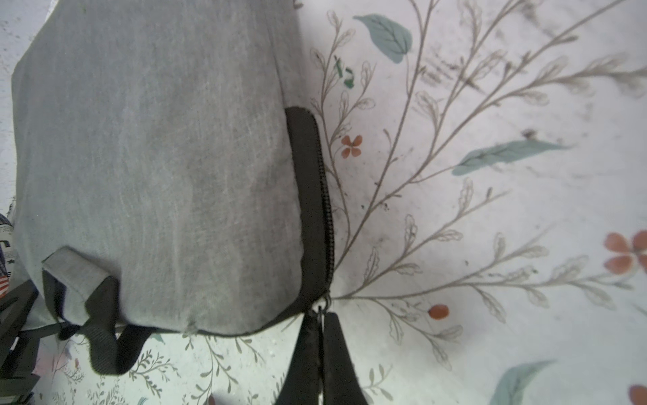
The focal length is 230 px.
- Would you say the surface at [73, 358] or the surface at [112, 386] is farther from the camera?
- the surface at [73, 358]
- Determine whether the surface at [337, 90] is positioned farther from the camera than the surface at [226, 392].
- no
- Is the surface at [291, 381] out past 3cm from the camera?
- yes
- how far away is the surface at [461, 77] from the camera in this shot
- 9.4cm
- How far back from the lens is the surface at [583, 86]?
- 7.8cm
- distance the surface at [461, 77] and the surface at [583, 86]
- 3.8cm
